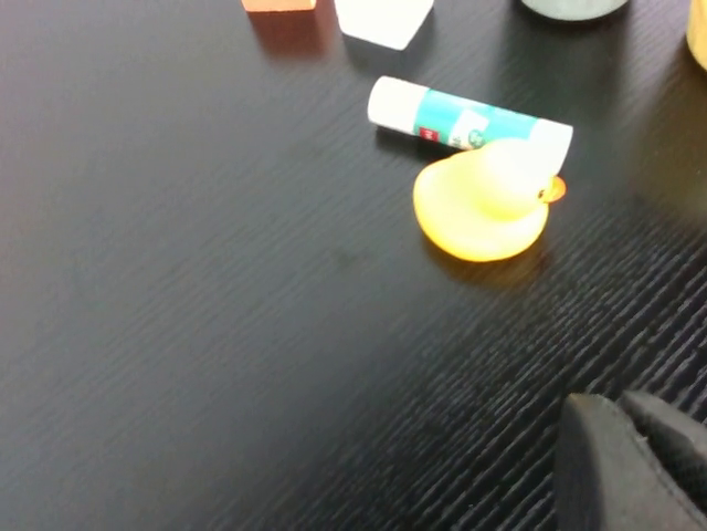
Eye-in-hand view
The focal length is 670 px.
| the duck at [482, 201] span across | 2.0 in. |
